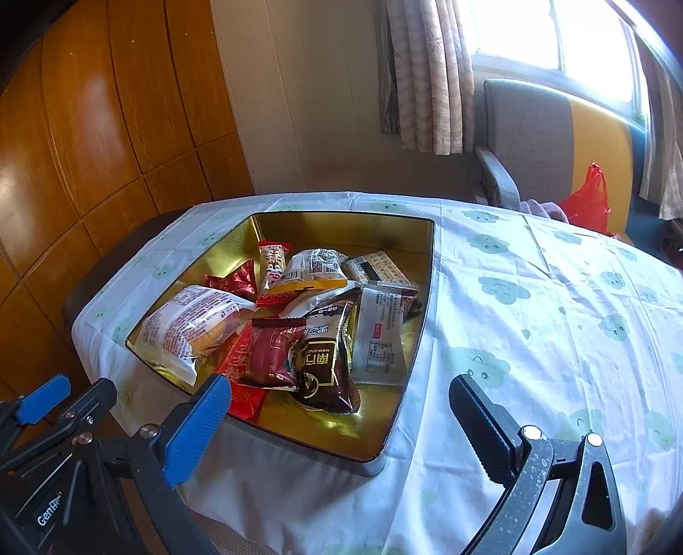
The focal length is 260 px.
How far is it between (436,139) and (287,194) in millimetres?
685

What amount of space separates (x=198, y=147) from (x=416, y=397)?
162.6 cm

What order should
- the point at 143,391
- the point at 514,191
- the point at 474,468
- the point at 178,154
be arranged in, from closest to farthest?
the point at 474,468, the point at 143,391, the point at 514,191, the point at 178,154

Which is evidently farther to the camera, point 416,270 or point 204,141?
point 204,141

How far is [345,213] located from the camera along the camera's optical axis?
33.4cm

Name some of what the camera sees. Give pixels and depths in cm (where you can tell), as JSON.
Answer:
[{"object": "gold-lined metal tin", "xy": [333, 226], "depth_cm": 35.4}, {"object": "dark red packet", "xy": [273, 354], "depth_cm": 19.9}, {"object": "red bag", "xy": [591, 201]}, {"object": "dark brown sachet", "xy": [327, 367], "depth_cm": 18.9}, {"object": "large clear bread packet", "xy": [188, 329]}, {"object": "silver packet", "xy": [380, 333], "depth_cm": 21.1}]

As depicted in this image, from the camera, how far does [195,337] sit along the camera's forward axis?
0.671 feet

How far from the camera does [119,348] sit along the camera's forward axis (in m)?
0.282

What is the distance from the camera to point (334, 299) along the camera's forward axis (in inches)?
9.77

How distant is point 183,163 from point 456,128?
1.372 meters

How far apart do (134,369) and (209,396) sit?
0.268 metres

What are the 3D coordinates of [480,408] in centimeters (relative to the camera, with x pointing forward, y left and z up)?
(7.7, -5.0, -3.9)

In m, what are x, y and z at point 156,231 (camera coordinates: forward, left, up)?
(0.645, 0.559, 0.205)

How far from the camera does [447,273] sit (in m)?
0.302

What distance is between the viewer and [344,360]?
0.195 m

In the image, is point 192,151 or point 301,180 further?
point 301,180

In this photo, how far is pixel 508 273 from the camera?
28.9 centimetres

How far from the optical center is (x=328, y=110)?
46.10 inches
